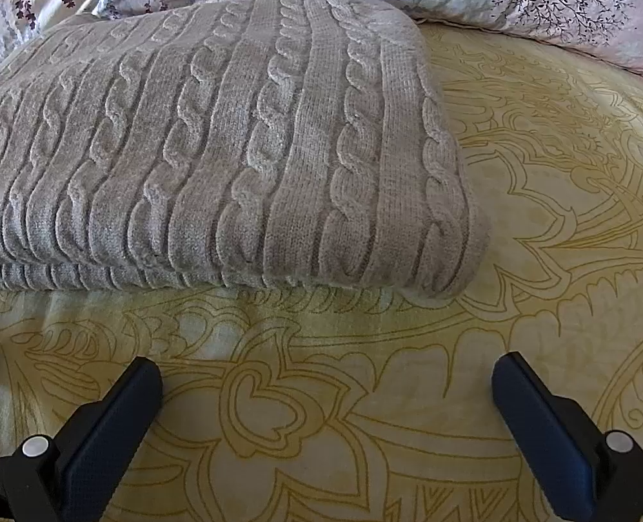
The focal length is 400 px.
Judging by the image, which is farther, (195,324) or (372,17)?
(372,17)

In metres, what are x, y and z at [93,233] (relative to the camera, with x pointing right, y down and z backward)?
(-0.066, -0.007, -0.102)

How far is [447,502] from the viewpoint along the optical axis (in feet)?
0.303

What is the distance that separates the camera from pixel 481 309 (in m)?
0.128

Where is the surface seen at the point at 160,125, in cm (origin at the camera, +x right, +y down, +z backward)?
(-5.5, -4.6, -12.3)

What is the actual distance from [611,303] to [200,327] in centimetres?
15.3

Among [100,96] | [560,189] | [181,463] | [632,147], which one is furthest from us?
[632,147]

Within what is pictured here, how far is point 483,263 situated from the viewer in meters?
0.137

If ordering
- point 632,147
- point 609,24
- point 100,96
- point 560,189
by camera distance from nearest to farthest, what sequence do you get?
point 100,96 → point 560,189 → point 632,147 → point 609,24

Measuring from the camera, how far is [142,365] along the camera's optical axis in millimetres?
103

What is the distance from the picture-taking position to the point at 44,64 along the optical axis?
5.72 inches

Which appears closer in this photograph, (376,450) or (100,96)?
(376,450)

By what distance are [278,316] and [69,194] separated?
78 millimetres

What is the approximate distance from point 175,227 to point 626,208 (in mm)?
199

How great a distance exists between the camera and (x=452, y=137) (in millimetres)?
129

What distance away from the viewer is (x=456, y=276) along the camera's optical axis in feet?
0.356

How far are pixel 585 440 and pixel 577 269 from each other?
0.295 feet

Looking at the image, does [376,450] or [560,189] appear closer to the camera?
[376,450]

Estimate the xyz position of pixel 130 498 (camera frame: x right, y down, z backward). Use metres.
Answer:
(-0.056, 0.070, -0.092)

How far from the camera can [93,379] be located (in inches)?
4.44

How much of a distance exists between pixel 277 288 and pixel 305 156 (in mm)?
45

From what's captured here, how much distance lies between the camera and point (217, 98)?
127mm

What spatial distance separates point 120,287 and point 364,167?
0.094 m
